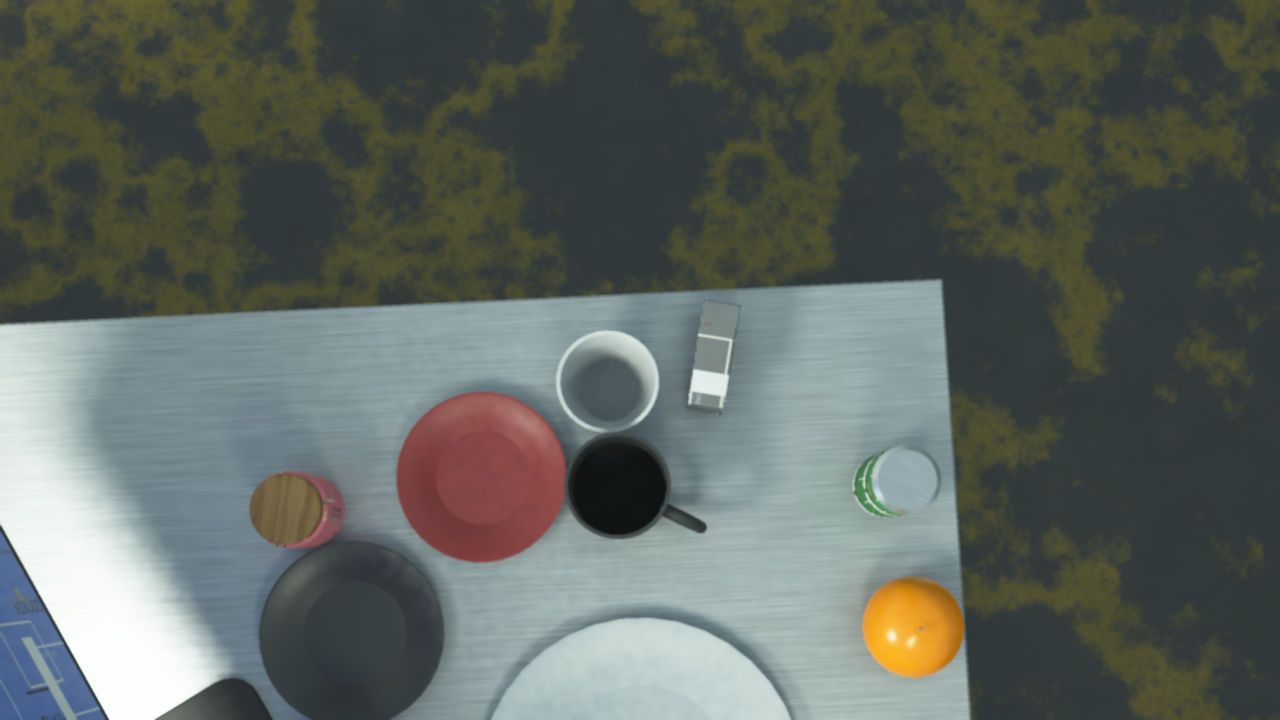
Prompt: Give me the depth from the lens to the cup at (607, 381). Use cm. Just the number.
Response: 149

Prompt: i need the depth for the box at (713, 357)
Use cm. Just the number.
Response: 142

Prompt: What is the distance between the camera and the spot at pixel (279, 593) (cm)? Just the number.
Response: 145

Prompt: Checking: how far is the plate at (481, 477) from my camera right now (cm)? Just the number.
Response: 148

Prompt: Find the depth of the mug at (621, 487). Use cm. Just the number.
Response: 148

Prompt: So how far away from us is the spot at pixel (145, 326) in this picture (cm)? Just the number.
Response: 150

